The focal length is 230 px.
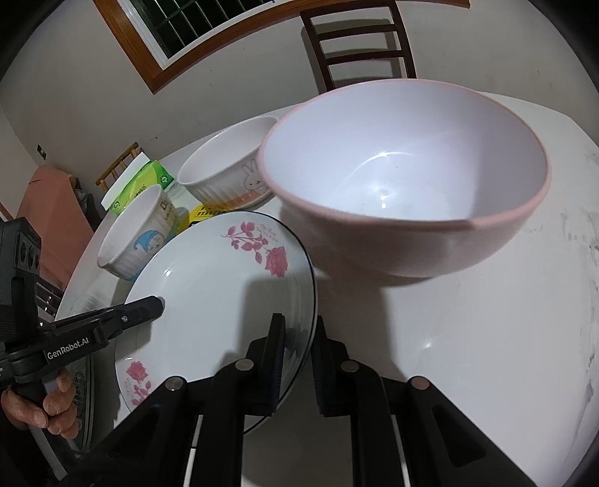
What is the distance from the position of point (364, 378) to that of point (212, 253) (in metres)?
0.157

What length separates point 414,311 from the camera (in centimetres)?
11.6

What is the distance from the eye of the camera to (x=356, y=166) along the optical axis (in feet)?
0.522

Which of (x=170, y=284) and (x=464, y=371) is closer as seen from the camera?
(x=464, y=371)

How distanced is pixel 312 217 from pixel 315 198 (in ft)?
0.240

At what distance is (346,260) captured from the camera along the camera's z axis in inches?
5.97

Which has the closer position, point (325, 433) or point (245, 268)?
point (325, 433)

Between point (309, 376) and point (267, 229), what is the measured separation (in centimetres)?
10.1

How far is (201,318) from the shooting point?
15.9 centimetres

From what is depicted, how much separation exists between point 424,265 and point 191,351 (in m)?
0.157

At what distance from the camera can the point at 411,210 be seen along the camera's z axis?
151mm

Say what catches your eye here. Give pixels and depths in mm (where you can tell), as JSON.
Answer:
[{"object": "dark wooden chair", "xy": [365, 57]}, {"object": "white footed bowl", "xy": [131, 232]}, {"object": "pink bowl", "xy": [404, 180], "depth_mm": 160}, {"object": "rabbit", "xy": [253, 178], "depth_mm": 179}, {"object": "green tissue box", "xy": [142, 184], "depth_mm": 341}, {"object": "table", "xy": [486, 337]}]

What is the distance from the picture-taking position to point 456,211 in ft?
0.440

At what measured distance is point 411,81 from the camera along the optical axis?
112mm

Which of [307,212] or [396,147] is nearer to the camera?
[307,212]

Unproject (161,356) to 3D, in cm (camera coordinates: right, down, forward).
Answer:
(-10.6, 7.7, 14.8)

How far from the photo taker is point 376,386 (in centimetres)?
6.3

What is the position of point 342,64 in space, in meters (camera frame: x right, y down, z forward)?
(0.191, -0.792, 0.669)
